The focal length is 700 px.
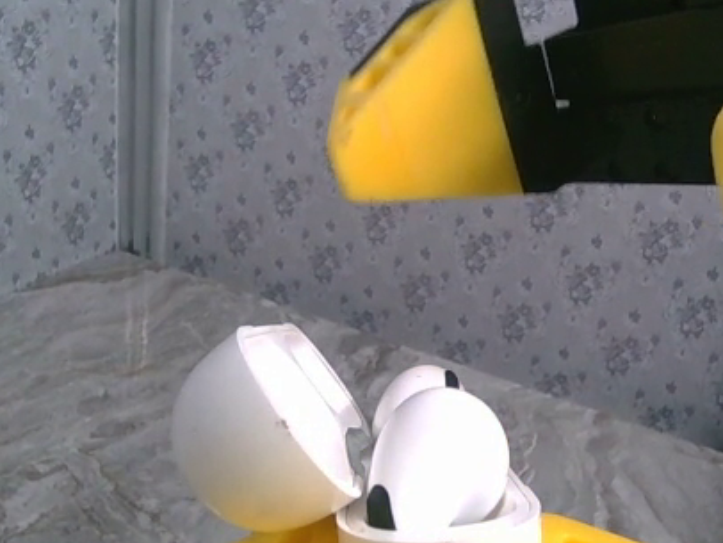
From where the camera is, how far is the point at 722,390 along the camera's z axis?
677 mm

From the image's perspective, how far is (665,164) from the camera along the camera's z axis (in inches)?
7.19

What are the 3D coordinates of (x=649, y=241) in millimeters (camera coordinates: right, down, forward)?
(284, -30, 666)

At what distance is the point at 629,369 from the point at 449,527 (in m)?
0.704

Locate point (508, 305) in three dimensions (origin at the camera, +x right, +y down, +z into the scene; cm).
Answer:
(15.9, 3.7, 74.6)

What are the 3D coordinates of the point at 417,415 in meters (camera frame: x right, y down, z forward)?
(0.006, 0.015, 0.074)

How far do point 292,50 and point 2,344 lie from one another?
0.401 meters

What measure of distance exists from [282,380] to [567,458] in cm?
57.2

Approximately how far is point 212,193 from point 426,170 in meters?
0.710

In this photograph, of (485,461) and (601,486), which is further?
(601,486)

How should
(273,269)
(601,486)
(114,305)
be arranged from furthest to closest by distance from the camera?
(273,269) > (114,305) > (601,486)

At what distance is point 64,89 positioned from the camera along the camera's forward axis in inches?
29.68

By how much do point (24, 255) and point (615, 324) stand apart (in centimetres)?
62.0

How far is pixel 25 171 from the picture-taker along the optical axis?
73.7 cm

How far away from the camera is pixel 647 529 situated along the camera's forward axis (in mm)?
517

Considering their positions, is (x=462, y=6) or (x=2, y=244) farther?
(x=2, y=244)

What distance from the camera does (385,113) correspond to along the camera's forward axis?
16.8 centimetres

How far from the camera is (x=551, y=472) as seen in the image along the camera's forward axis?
567mm

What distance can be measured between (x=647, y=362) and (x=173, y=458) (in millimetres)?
472

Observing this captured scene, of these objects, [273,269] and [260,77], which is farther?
[273,269]

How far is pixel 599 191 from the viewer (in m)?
0.671

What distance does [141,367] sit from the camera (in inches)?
25.00

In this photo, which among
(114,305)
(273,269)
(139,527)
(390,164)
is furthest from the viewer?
(273,269)
